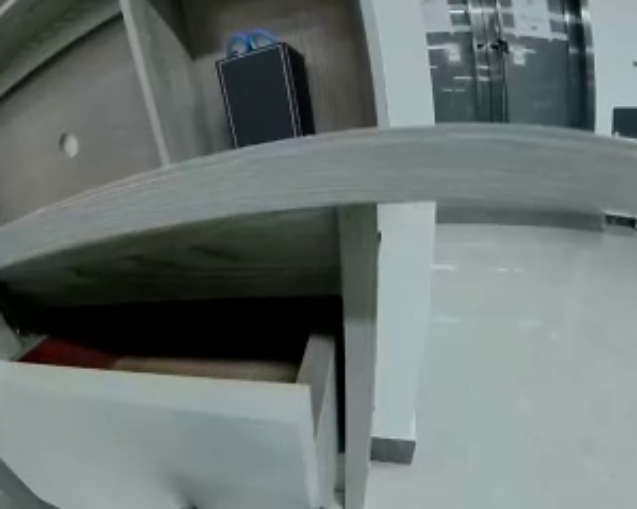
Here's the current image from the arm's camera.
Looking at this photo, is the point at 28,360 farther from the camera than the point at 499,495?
No
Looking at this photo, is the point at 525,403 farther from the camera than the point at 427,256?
Yes
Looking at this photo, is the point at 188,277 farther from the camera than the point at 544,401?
No
